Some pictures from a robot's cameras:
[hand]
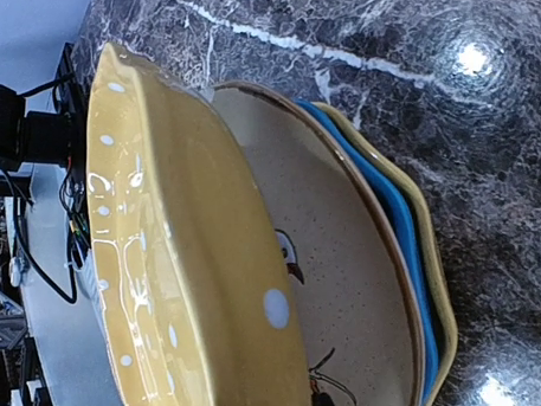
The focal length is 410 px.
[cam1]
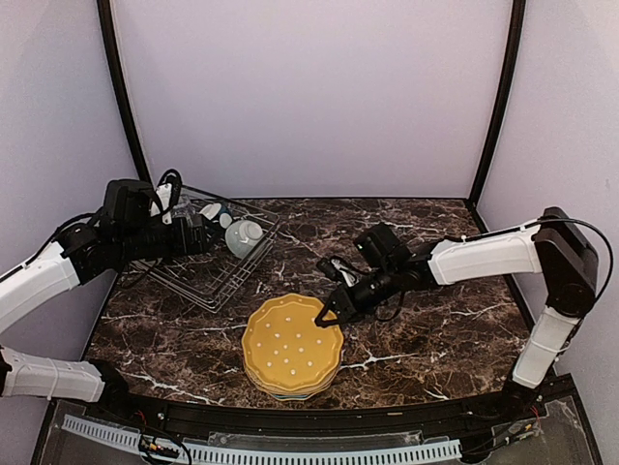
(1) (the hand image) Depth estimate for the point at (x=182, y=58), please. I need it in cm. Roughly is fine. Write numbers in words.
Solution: Twenty-eight centimetres
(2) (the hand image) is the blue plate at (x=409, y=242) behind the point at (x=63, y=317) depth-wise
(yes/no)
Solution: No
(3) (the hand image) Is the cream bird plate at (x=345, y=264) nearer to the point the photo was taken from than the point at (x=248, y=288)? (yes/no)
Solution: No
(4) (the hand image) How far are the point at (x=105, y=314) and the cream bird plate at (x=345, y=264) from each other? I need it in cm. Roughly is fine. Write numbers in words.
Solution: Fifteen centimetres
